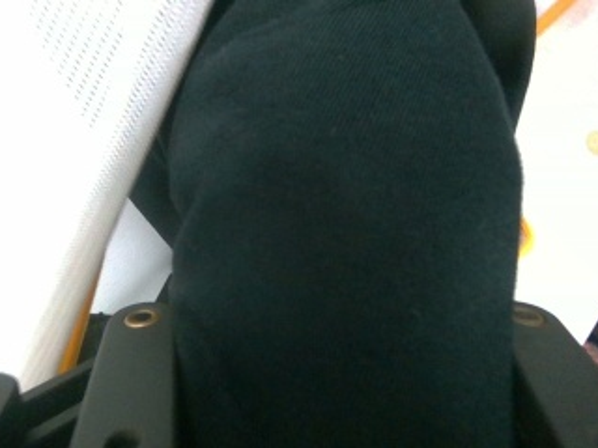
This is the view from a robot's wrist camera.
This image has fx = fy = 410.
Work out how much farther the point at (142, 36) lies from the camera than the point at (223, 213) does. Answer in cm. ~2.5 centimeters
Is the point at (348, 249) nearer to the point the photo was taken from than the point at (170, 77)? yes
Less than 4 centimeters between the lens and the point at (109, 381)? no
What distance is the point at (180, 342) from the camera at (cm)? ~7.1 centimeters
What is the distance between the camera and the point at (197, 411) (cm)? ~6.6 centimeters
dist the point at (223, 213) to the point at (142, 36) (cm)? ~5.4 centimeters
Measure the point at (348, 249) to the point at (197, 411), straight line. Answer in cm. ~3.7 centimeters
